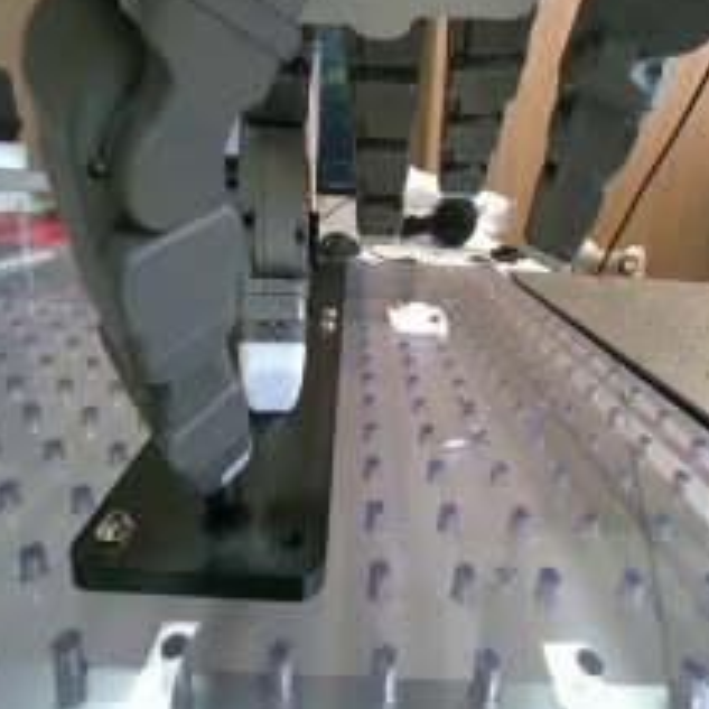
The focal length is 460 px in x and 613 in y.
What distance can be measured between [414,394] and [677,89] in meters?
3.120

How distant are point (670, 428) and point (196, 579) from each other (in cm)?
21.2

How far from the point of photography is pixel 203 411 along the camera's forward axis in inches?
3.58

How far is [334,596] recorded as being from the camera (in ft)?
0.403

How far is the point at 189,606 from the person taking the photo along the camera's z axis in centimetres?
11.8

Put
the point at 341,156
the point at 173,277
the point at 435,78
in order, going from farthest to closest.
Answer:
the point at 435,78
the point at 341,156
the point at 173,277

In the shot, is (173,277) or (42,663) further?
(42,663)

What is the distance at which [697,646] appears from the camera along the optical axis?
0.375 ft

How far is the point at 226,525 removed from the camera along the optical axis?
0.132 meters

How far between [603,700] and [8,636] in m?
0.137

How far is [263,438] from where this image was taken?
17.0cm

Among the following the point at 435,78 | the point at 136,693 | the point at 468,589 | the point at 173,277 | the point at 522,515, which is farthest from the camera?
the point at 435,78

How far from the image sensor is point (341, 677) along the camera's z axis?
0.104 metres

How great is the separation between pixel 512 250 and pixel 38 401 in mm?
1006

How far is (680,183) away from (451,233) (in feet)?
7.811

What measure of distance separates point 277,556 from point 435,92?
2.562 m

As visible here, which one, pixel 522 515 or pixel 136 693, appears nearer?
pixel 136 693

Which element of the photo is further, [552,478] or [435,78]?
[435,78]

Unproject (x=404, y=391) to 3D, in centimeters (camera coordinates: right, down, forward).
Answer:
(2.6, 1.4, 23.4)

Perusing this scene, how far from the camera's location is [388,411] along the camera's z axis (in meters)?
0.214

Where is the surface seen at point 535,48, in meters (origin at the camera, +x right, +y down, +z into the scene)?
(0.964, -1.226, 2.409)

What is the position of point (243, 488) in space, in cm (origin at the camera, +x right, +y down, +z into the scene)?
(-3.5, 3.2, 14.6)

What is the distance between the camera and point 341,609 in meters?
0.119
